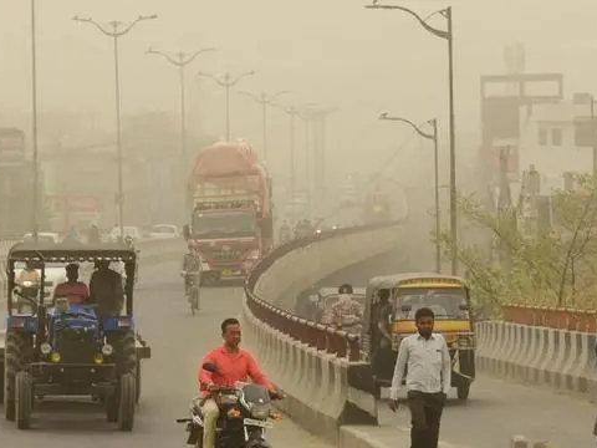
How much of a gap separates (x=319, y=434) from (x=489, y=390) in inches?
596

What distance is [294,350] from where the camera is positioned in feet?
102

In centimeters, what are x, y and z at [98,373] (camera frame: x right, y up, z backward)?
(-235, -177, -2601)

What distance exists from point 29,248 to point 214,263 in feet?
170

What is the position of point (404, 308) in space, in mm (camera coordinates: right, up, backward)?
(1640, -1295, -34075)

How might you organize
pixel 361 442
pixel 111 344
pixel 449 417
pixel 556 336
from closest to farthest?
pixel 361 442
pixel 111 344
pixel 449 417
pixel 556 336

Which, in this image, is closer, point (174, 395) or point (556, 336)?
point (174, 395)

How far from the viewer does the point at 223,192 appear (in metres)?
76.9

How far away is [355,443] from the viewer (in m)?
22.7

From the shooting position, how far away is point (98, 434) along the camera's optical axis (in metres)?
25.9

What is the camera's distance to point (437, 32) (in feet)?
175

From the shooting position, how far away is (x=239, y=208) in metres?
77.4

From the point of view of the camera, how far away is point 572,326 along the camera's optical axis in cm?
4054

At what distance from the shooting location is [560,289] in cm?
6562

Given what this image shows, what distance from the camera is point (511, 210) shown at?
2842 inches

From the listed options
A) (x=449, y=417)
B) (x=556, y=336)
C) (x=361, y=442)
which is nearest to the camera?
(x=361, y=442)

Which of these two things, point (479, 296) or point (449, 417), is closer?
point (449, 417)

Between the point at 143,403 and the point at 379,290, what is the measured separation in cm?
519

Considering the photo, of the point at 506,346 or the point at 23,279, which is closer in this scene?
the point at 23,279

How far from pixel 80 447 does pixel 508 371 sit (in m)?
23.5

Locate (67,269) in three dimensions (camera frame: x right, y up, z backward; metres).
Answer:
(-2.76, -0.54, -26.43)

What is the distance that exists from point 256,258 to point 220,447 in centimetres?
6152

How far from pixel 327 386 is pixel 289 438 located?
2.65 ft
